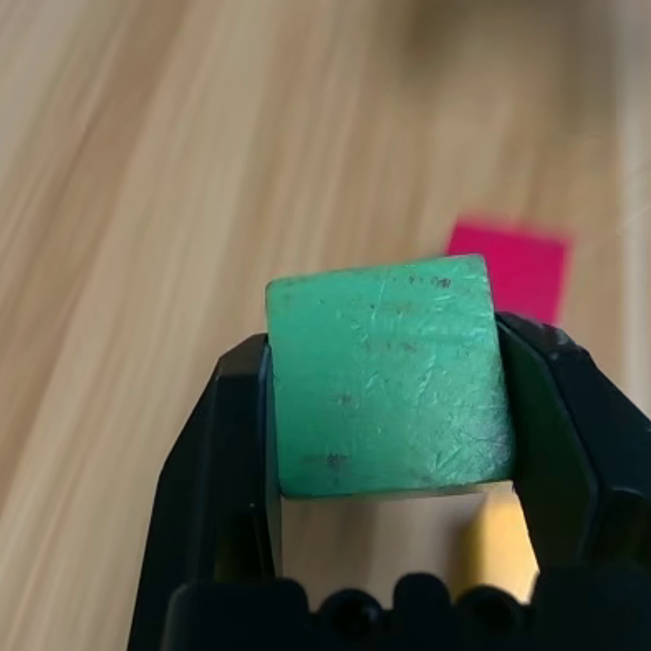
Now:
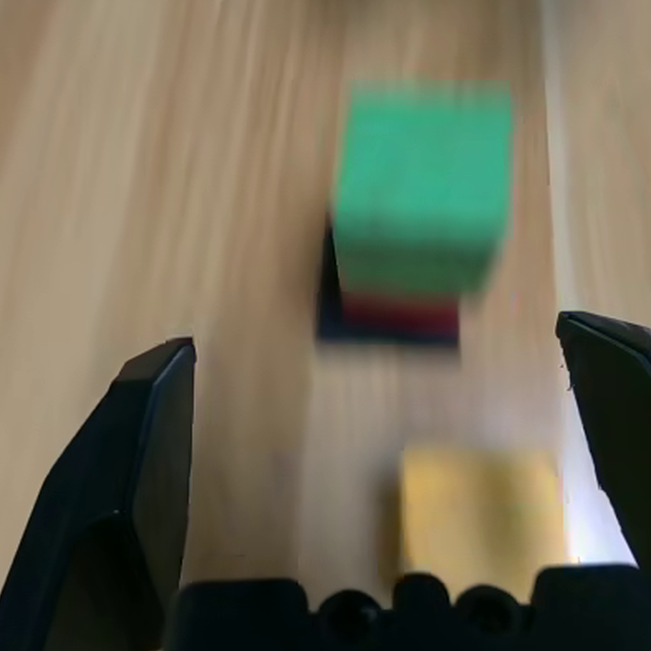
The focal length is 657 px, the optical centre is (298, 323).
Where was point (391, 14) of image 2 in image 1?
[482, 80]
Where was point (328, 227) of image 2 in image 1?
hidden
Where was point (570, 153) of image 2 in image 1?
[645, 221]
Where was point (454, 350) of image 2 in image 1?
hidden
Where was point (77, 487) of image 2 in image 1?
on the gripper
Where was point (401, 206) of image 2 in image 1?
moved
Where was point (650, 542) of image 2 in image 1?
on the gripper
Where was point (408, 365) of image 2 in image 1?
hidden
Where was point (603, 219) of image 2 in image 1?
out of view
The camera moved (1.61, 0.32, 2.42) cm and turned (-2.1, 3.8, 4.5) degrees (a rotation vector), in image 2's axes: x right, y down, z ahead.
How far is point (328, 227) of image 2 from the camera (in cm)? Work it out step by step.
Match in image 1: hidden, so can't triangulate
Depth: about 24.9 cm
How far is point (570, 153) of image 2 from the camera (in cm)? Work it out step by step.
Match in image 1: (645, 221)
Lens distortion: small
Without the rotation = (645, 221) rotated by (2.1, -3.8, -4.5) degrees = (584, 175)
Parallax in y = 175 - 153 = 22 px
Pixels from centre = 175 - 323 = -148 px
Depth = (focal length * move down - pixels from centre * move ahead) / parallax = (657 * 0.32 - (-148) * 2.42) / 22 = (210.24 - (-358.16)) / 22 = 568.4 / 22 = 25.8 cm
